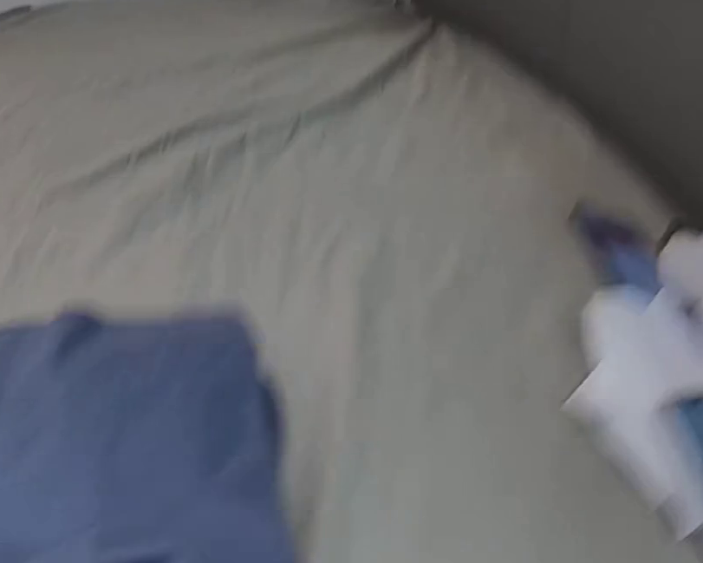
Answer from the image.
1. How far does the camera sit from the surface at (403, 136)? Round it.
Roughly 19 in.
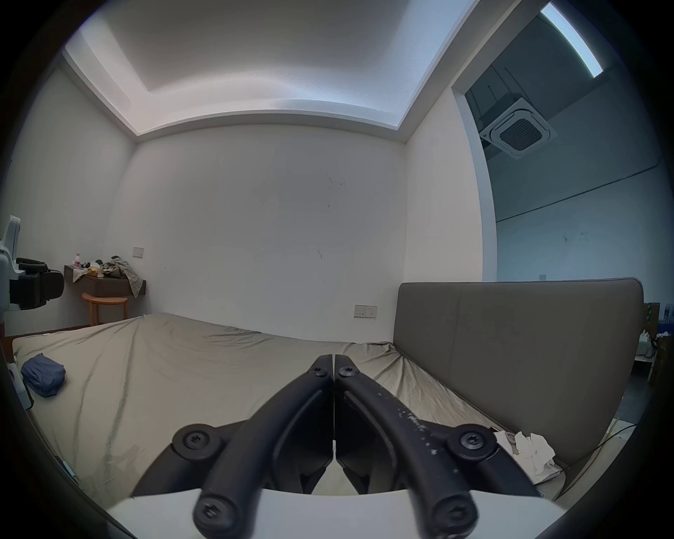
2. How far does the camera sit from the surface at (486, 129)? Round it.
Roughly 75 in.
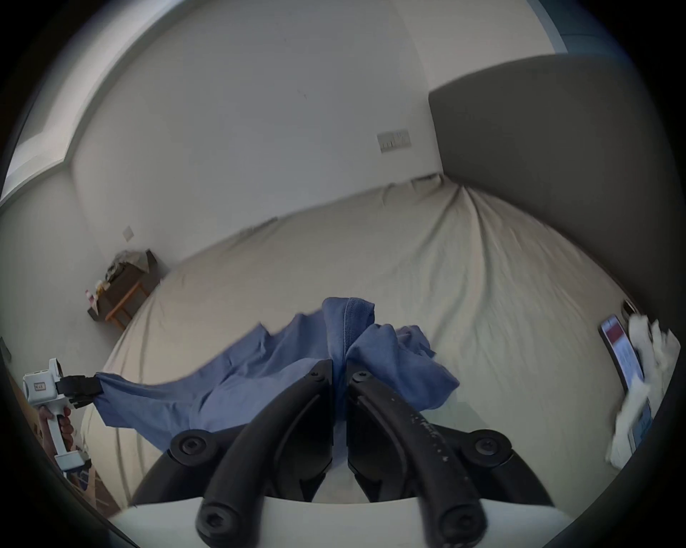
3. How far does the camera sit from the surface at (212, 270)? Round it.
Roughly 33 in.
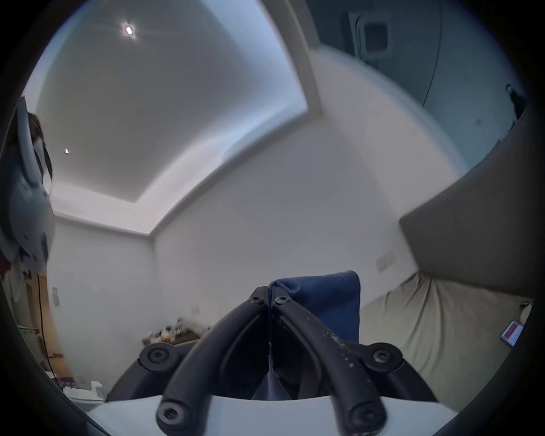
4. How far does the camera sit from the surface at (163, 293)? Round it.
Roughly 81 in.
